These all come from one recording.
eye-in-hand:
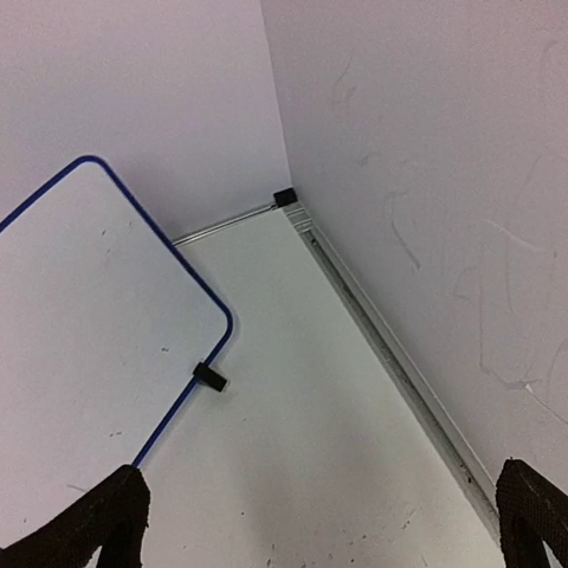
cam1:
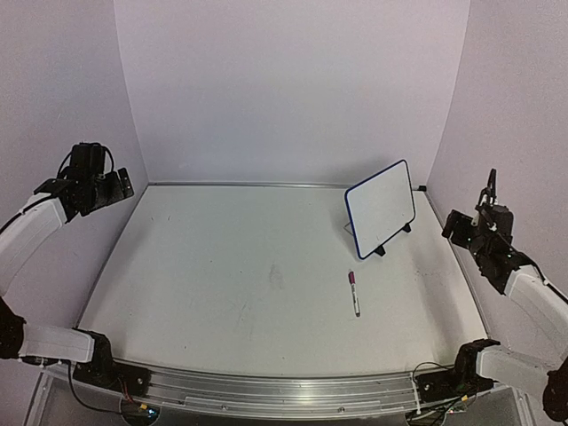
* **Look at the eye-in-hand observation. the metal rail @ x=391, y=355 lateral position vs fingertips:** right 2.4 inches
